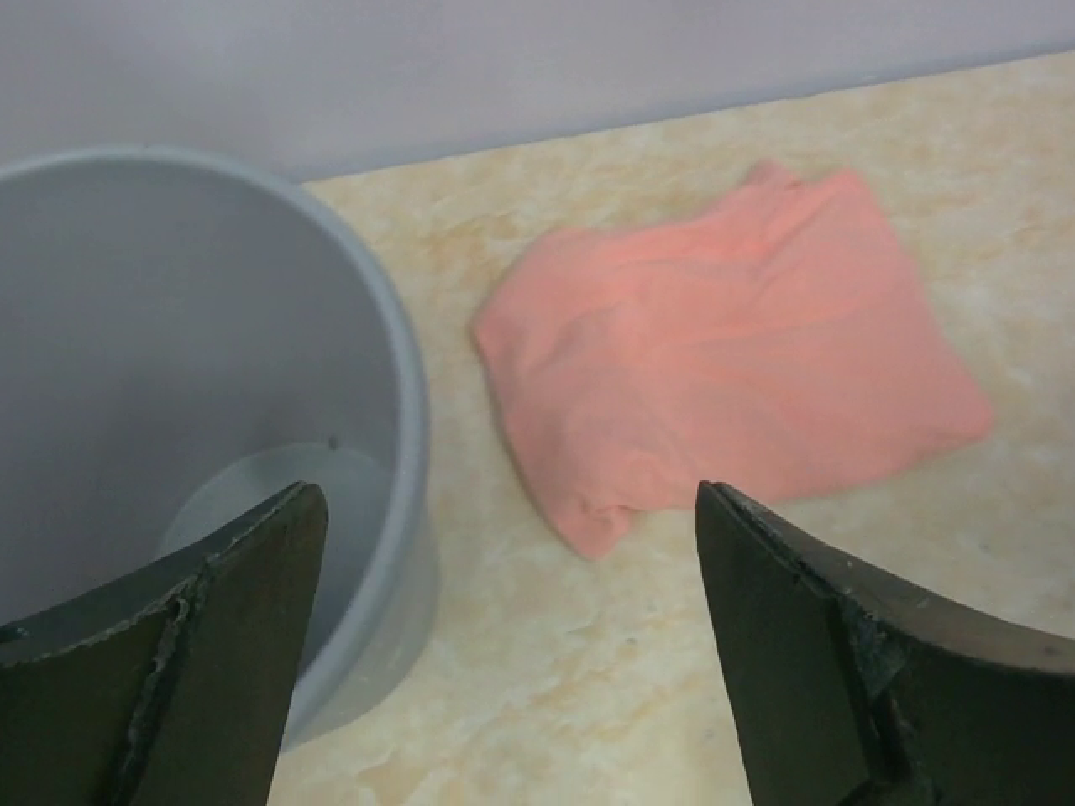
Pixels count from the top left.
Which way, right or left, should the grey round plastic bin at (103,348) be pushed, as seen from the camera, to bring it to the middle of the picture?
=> Right.
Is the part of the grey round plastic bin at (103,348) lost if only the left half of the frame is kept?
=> No.
